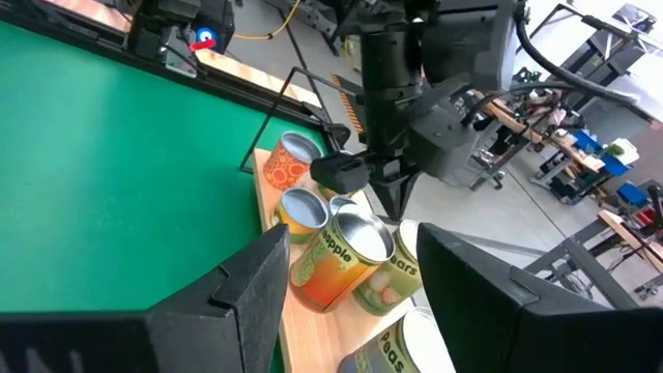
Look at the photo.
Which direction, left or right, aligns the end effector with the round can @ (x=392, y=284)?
The answer is right.
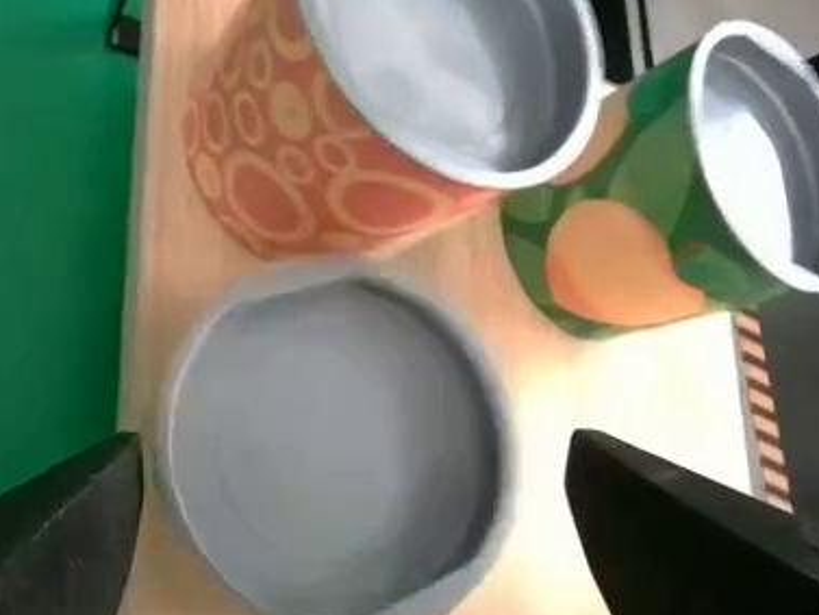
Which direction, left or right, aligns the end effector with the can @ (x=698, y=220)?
The answer is right.
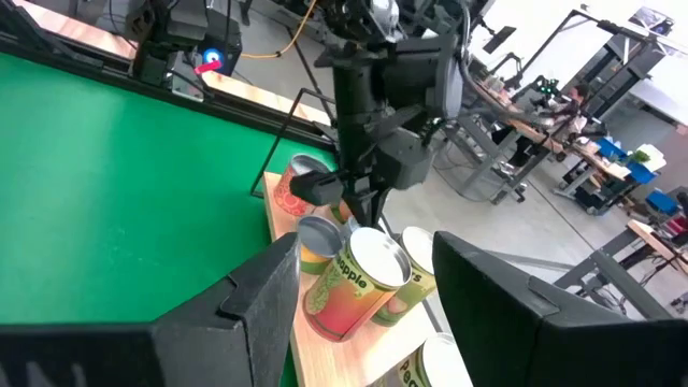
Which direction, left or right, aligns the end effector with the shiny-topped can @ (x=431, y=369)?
The answer is right.
